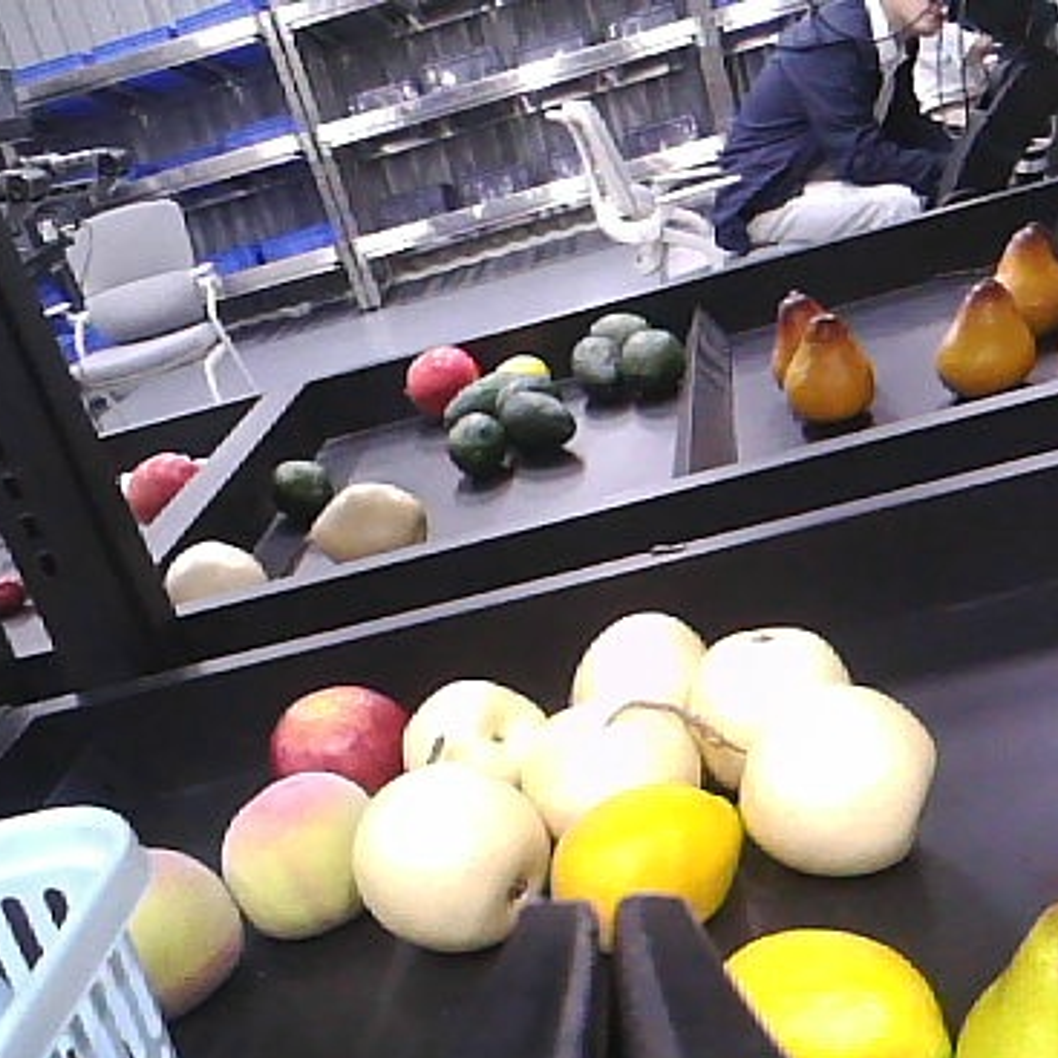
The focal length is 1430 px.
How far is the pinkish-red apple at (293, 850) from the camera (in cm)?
68.9
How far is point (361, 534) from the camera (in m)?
1.093
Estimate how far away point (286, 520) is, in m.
1.342
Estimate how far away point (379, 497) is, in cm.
109.6
